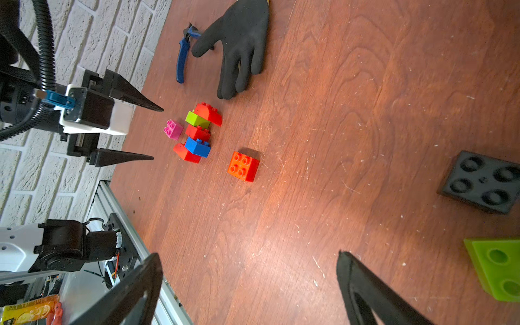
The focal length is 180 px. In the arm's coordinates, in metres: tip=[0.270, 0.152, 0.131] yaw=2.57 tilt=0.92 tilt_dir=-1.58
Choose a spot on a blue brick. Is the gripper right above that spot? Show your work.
Blue brick: pixel (197, 147)
Spot straight below the gripper: (319, 239)
Offset right in the picture ≈ -0.182 m
Offset up in the picture ≈ 0.126 m
Picture right, in the arm's axes = (cos(yaw), sin(yaw)) = (cos(2.57), sin(2.57)) = (-0.841, 0.541)
Picture up, in the arm's axes = (-sin(yaw), cos(yaw)) = (-0.541, -0.841)
Move = offset right × picture right + offset up × picture up = -0.182 × (-0.841, 0.541) + 0.126 × (-0.541, -0.841) = (0.085, -0.204) m
Target = tip + move = (0.270, 0.152) + (0.085, -0.204) = (0.355, -0.052) m
Length of the move = √(0.085² + (-0.204)²) = 0.221 m
Lined up (within 0.02 m)? 0.221 ≥ 0.02, so no
